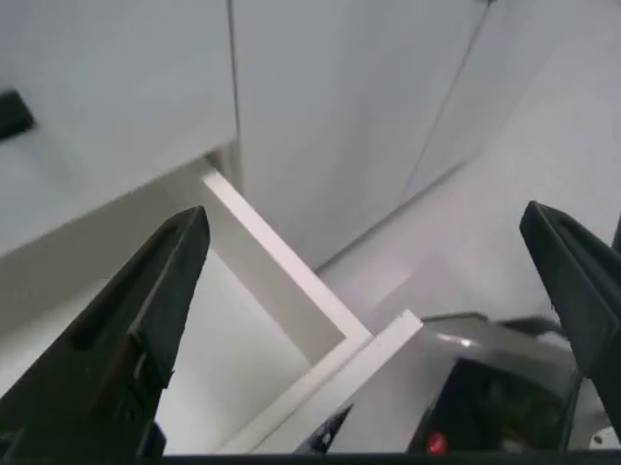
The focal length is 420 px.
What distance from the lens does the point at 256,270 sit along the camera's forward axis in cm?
42.3

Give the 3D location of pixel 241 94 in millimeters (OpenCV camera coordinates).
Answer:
(-60, -118, 372)

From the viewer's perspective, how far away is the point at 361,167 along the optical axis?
663mm

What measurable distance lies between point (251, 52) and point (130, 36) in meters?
0.103

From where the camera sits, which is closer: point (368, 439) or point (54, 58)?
point (54, 58)

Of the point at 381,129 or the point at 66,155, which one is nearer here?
the point at 66,155

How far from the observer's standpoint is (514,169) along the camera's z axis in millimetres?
1200

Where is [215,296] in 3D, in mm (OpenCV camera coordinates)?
(-108, 71, 489)

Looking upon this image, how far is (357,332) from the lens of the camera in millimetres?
334

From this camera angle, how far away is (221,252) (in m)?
0.486

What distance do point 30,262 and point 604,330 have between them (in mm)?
561

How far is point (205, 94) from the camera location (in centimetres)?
34.3

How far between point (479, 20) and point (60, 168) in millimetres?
551

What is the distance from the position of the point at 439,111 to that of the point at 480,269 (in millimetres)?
475

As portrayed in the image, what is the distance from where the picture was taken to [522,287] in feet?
3.347

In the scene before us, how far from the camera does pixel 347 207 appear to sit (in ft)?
2.439

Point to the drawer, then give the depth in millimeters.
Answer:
(311, 297), 353 millimeters

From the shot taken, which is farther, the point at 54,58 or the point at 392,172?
the point at 392,172
